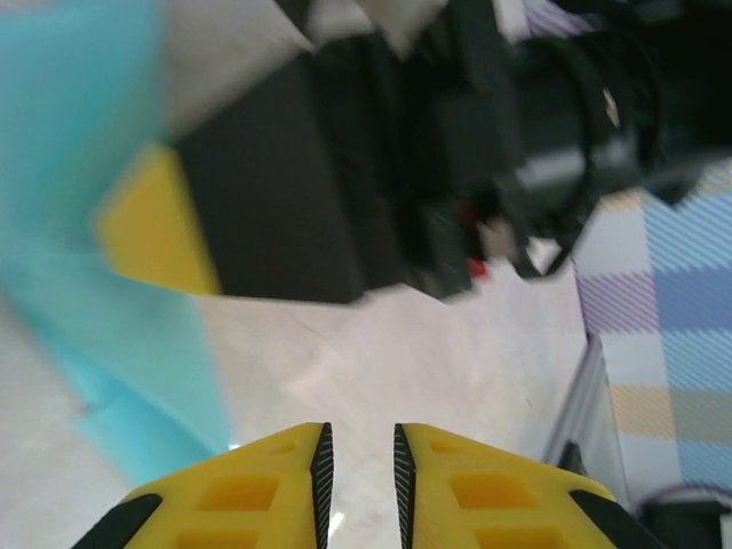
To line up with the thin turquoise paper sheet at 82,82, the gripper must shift left.
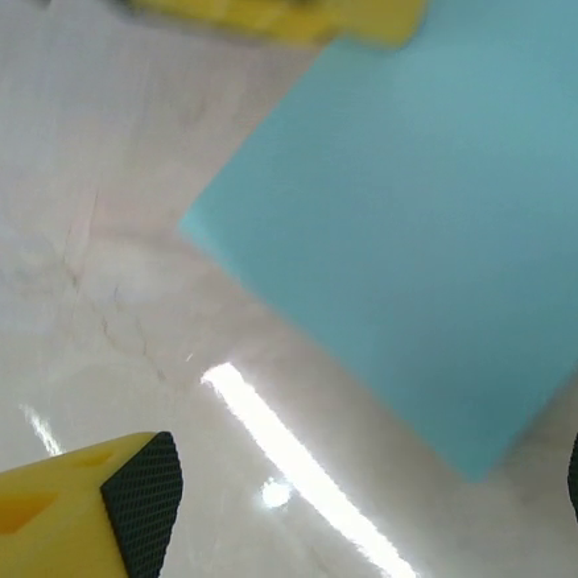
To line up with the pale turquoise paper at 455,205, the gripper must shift right.
